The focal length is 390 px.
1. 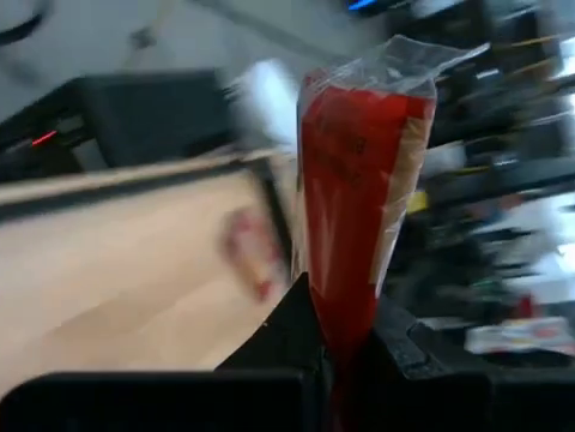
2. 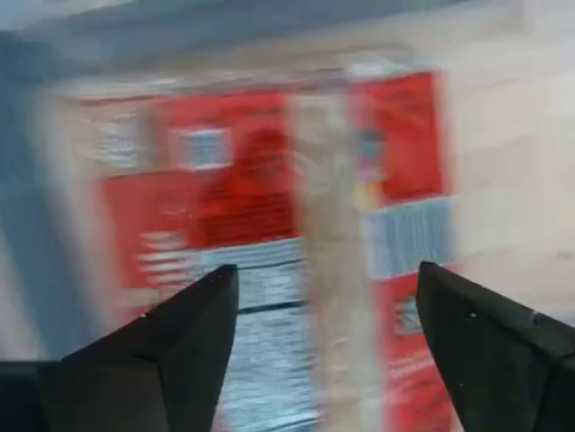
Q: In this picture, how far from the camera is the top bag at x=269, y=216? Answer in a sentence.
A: The depth is 169 millimeters.
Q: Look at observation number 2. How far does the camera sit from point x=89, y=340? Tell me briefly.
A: Approximately 184 millimeters.
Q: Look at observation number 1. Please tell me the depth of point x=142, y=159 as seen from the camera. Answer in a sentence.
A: I'd say 904 millimeters.
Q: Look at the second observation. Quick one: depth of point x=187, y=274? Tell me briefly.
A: Roughly 176 millimeters from the viewpoint.
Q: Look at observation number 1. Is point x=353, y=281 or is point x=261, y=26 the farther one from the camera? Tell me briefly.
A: Probably point x=261, y=26.
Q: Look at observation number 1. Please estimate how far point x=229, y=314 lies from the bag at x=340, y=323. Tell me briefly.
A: Straight line: 589 millimeters.
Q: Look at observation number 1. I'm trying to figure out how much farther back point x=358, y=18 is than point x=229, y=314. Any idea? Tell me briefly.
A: About 4566 millimeters further away.
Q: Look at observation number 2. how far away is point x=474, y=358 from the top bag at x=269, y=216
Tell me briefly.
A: 107 millimeters or so.
